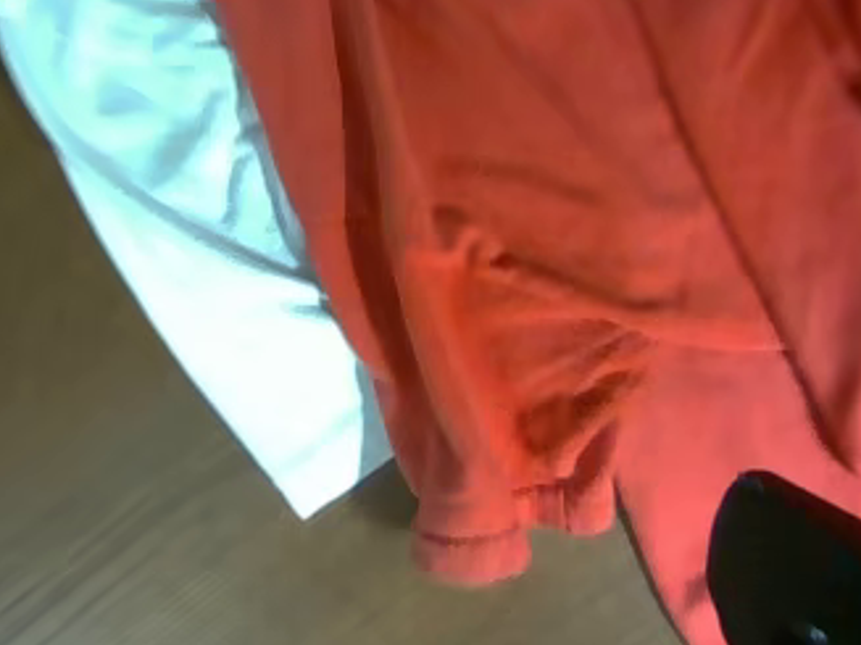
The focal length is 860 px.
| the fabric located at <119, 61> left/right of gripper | Left |
